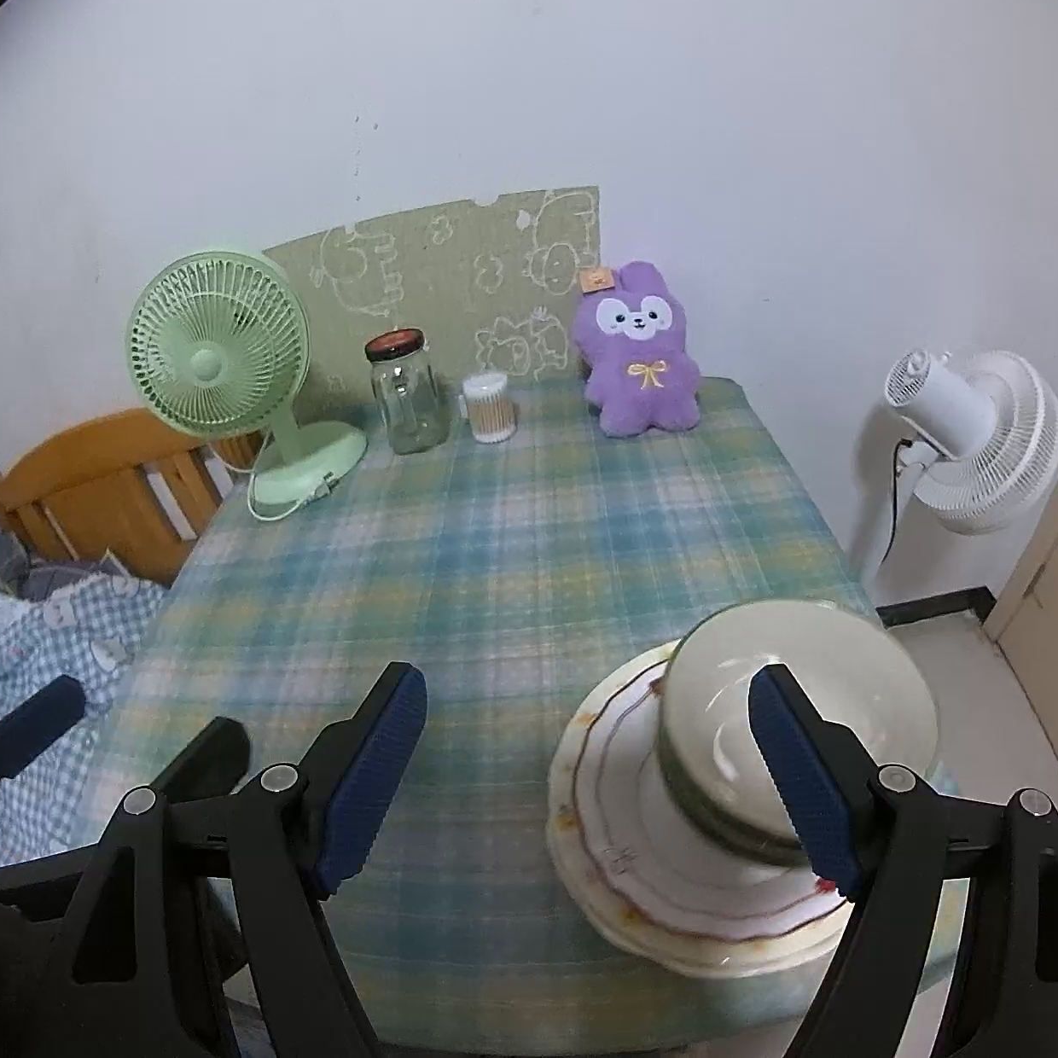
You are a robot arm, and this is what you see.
[request] If this image were projected onto a see-through screen, is the green fan on the right or left for viewers on the projector's side?
[reply] left
[request] If a tool must reach the green fan from the side facing the purple plush, is that right or left, from the camera's view?
[reply] right
[request] Held up as a printed transparency and seen from its reverse side, which side of the jar would the purple plush be on, left or right?
[reply] left
